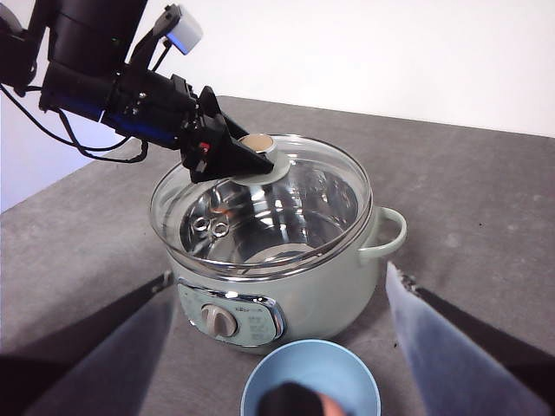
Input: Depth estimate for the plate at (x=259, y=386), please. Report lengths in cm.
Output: 37.0
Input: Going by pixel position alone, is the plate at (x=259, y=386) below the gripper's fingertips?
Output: yes
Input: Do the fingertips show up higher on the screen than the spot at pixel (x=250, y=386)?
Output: yes
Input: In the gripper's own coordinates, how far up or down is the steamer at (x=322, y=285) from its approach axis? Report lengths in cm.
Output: down 13.0
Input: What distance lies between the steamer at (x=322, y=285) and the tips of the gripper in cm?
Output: 24.2
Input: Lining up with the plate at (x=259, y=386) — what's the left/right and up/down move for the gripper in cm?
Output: left 2.3, down 22.0
